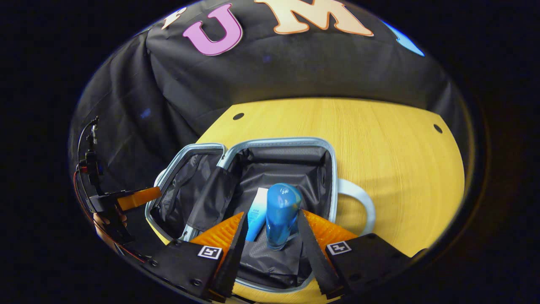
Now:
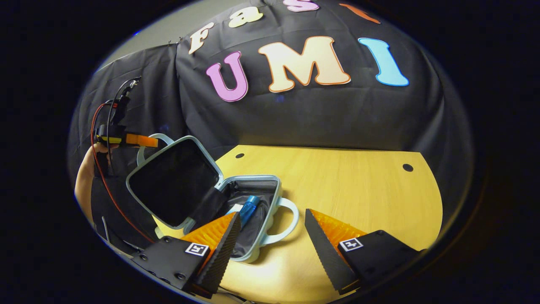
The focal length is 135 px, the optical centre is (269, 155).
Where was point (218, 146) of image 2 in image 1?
[208, 112]
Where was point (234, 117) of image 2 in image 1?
[224, 72]
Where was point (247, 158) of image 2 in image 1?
[250, 118]
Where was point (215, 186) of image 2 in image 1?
[218, 164]
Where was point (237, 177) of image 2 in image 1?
[250, 143]
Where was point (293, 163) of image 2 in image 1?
[318, 118]
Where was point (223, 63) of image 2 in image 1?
[206, 19]
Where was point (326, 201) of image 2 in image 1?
[381, 166]
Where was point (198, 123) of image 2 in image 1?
[179, 92]
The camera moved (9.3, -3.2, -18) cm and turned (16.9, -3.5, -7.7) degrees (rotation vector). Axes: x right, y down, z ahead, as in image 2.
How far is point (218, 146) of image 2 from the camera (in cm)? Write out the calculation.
Same point in image 1: (208, 112)
Lens distortion: too large to triangulate
Depth by eye: about 98.1 cm
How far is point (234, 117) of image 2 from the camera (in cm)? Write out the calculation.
Same point in image 1: (224, 72)
Lens distortion: too large to triangulate
Depth by eye: about 77.0 cm
